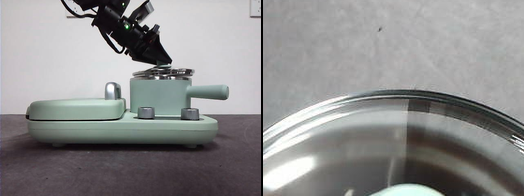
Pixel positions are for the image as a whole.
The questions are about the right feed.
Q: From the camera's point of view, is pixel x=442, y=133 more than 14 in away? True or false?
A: False
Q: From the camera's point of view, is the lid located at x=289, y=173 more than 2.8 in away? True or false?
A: True
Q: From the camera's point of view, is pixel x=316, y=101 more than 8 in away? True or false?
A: True
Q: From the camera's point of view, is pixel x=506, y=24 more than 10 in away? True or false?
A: True
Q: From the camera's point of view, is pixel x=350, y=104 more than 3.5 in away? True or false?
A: True
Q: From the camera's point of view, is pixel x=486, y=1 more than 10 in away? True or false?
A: True
